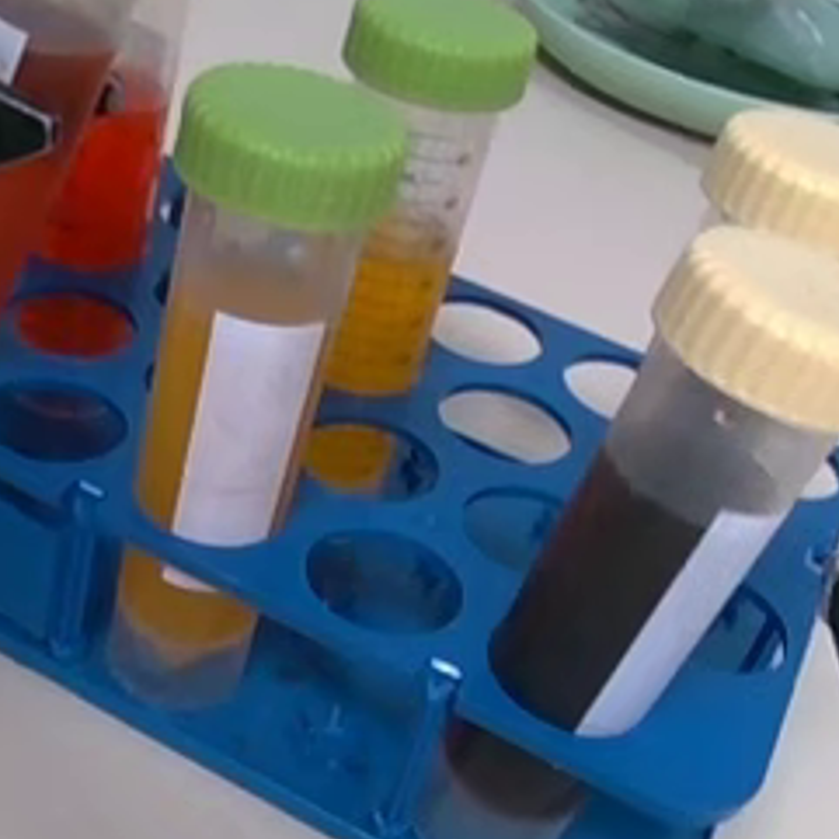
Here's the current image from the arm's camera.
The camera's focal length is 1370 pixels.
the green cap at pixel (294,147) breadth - 3.3 centimetres
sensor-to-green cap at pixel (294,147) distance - 20.0 centimetres
